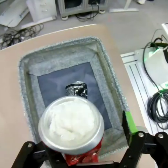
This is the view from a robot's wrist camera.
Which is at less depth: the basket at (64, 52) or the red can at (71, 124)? The red can, I think.
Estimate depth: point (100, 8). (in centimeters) I'd say 136.3 centimeters.
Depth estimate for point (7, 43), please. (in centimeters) Around 129.9 centimeters.
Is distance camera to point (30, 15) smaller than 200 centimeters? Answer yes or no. Yes
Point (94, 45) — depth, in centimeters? 34.0 centimeters, roughly.
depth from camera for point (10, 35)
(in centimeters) Point (10, 35) sits about 132.6 centimeters away.
